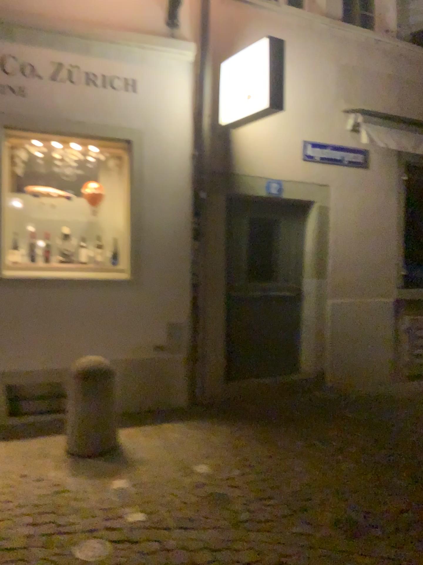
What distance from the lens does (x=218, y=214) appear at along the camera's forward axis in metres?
4.78

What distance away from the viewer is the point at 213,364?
4.84m

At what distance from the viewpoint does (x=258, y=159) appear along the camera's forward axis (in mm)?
4895

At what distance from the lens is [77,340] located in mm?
4238

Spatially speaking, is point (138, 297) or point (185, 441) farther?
point (138, 297)

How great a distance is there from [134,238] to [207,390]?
169 cm

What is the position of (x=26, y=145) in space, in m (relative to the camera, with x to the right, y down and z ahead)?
(-1.63, -1.15, 4.20)

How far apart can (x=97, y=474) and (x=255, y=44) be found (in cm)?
361

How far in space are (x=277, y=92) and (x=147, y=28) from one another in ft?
4.52

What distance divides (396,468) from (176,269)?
248 cm

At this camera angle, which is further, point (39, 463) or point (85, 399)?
point (85, 399)

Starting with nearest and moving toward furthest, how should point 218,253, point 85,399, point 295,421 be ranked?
point 85,399, point 295,421, point 218,253

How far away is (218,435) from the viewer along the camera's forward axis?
385 centimetres

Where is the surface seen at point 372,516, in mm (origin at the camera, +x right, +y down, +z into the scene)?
(937, 1389, 2756)

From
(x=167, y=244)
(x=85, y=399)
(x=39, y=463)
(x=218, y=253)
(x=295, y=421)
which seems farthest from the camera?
(x=218, y=253)

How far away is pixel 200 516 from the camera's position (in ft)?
8.85

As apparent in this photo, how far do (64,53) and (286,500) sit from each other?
12.8 ft

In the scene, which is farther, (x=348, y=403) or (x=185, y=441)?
(x=348, y=403)

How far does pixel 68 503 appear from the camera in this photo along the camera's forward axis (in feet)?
9.18

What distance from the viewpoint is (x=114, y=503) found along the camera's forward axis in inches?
111

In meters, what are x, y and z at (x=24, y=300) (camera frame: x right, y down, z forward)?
(-1.60, 0.20, 4.09)

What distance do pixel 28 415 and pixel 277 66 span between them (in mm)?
3677

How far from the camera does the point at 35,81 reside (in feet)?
13.3
